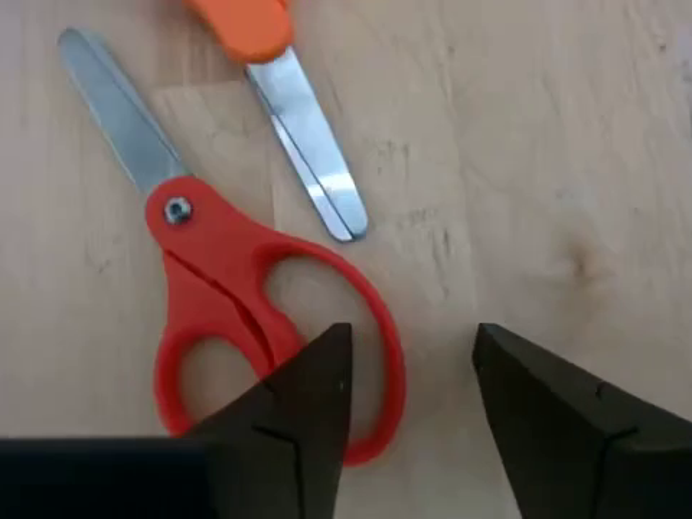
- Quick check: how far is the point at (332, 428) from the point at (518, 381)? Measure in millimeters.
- 34 mm
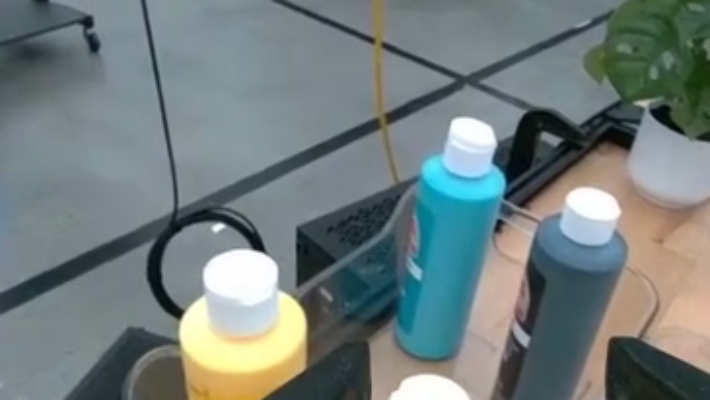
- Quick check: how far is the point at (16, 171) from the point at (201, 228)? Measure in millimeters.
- 697 mm
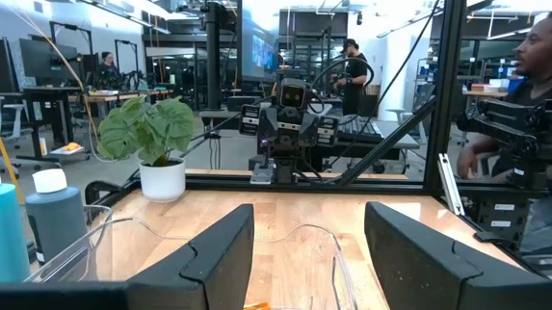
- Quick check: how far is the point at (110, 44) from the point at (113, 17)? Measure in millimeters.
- 432 mm
